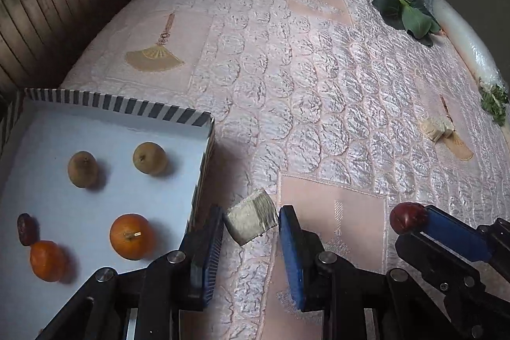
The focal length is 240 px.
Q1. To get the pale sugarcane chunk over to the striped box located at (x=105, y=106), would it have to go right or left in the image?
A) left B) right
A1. A

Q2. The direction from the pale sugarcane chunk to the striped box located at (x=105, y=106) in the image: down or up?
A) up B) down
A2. A

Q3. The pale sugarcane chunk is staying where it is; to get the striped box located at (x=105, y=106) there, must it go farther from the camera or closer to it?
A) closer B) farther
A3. A

